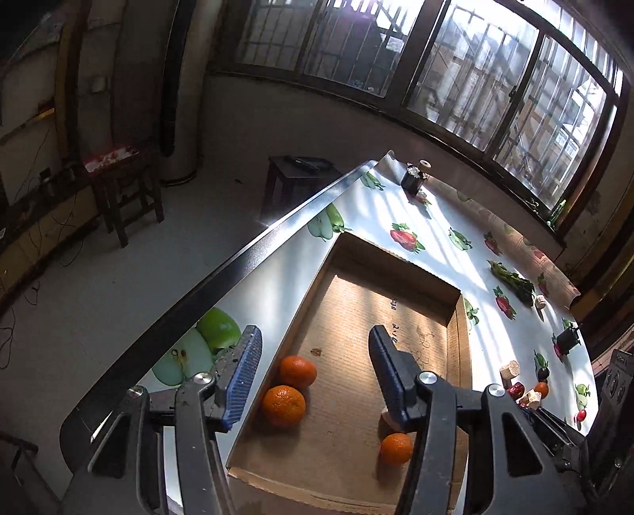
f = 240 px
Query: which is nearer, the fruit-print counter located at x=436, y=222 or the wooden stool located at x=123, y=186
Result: the fruit-print counter
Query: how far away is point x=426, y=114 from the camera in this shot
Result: 108.5 centimetres
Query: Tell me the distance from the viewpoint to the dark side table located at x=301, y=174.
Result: 109.0 centimetres
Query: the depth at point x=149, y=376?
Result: 14.8 centimetres
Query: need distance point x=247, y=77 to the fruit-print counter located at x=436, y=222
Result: 152.7 centimetres
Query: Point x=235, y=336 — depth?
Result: 21.2 centimetres
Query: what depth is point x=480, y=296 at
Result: 38.3 centimetres
